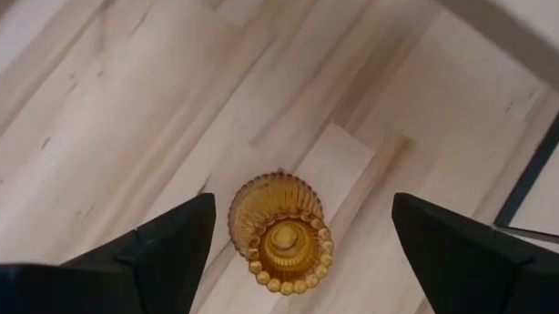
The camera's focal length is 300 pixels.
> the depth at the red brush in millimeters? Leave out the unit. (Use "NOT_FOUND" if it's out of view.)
NOT_FOUND
